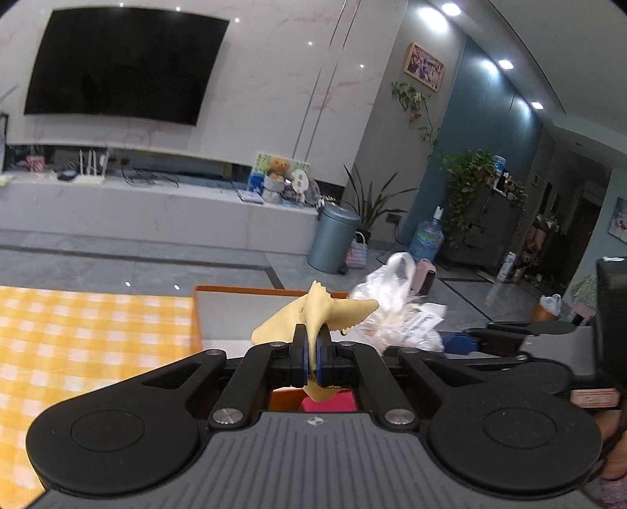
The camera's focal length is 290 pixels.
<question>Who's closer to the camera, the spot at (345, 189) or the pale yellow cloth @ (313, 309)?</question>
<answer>pale yellow cloth @ (313, 309)</answer>
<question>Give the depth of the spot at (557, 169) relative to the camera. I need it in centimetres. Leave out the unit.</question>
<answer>366.0</answer>
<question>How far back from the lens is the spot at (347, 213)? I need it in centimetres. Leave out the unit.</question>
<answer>186.5</answer>
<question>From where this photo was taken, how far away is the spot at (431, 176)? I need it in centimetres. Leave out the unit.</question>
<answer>253.7</answer>
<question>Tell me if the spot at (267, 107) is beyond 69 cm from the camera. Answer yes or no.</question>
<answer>yes</answer>
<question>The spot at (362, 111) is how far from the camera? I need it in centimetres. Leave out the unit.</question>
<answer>198.6</answer>
